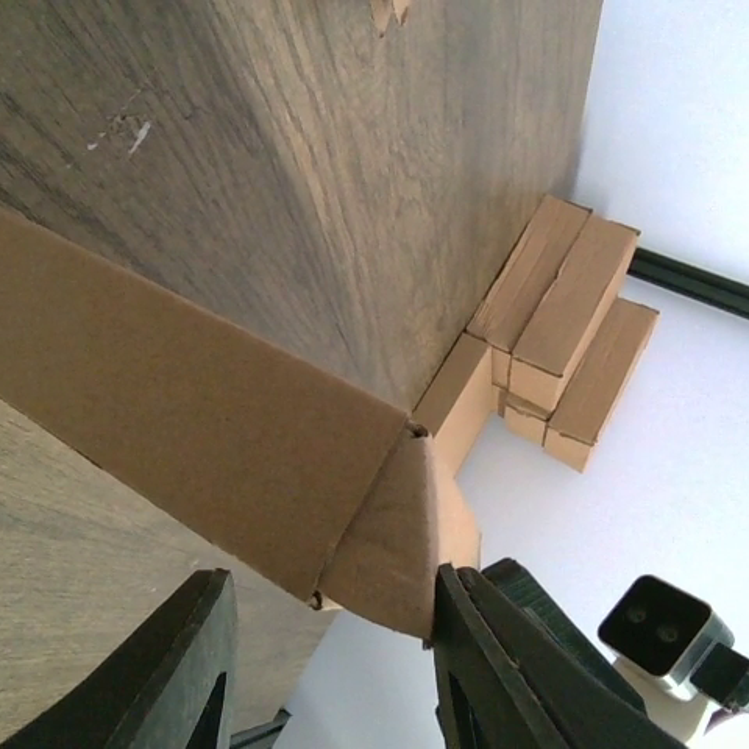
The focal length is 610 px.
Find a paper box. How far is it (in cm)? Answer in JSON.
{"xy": [559, 334], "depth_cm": 59.5}
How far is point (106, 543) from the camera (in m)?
0.265
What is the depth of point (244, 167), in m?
0.233
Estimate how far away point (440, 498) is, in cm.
9.4
